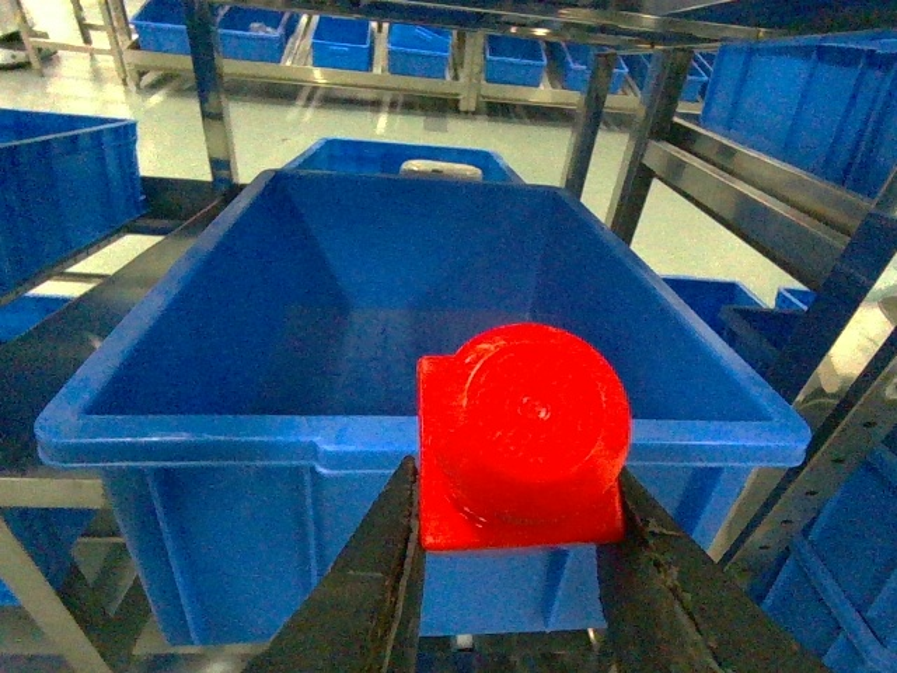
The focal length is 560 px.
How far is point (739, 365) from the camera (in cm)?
31.9
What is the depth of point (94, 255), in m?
0.89
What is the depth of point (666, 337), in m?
0.39
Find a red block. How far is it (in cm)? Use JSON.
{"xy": [520, 438], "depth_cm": 7.2}
